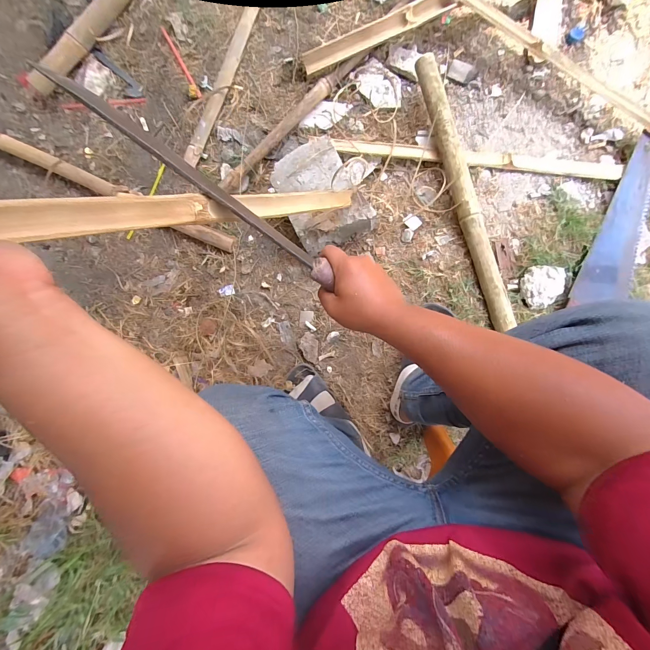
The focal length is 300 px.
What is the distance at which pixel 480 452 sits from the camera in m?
0.35

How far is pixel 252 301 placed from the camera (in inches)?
28.43

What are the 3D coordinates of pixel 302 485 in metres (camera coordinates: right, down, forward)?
(-0.023, 0.166, 0.313)

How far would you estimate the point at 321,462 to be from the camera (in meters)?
0.33

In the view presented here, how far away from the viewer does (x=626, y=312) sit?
0.914 feet

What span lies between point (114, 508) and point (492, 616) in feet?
0.91

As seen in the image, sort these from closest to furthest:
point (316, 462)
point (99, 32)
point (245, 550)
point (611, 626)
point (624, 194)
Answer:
1. point (611, 626)
2. point (245, 550)
3. point (316, 462)
4. point (624, 194)
5. point (99, 32)

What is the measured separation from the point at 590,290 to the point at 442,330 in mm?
518

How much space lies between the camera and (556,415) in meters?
0.23

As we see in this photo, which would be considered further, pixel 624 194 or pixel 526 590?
pixel 624 194

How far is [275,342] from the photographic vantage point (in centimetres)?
72.0

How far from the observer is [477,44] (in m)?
0.66

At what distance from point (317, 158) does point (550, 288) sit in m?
0.53

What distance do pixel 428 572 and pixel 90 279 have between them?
2.942ft

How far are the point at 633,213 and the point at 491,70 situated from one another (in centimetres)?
41.7

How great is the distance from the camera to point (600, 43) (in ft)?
2.12

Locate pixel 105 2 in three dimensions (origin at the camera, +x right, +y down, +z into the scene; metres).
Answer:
(-0.503, -0.737, 0.693)

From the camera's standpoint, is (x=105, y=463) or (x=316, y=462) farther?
(x=316, y=462)

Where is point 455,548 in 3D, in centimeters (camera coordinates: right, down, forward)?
(11.0, 18.9, 25.7)

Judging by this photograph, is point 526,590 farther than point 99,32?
No

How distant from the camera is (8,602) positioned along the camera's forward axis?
2.219 feet

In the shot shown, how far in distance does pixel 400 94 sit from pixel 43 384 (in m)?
0.80

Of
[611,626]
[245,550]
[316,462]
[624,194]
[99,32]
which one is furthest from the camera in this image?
[99,32]
